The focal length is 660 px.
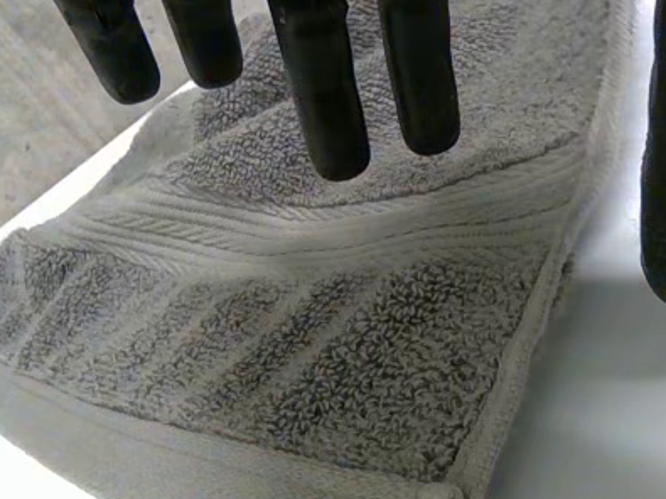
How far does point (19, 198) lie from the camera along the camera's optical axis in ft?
2.00

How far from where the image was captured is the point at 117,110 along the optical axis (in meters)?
0.65

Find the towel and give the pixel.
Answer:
(307, 351)

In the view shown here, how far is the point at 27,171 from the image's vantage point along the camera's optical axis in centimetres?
61.2

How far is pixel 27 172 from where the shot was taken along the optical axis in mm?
612

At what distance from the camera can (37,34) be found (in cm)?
60.8

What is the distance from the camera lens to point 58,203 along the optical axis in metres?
0.57

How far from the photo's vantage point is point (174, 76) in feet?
2.21

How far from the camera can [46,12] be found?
610 mm

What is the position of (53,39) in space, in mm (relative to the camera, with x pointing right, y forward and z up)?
(-243, 615, 183)
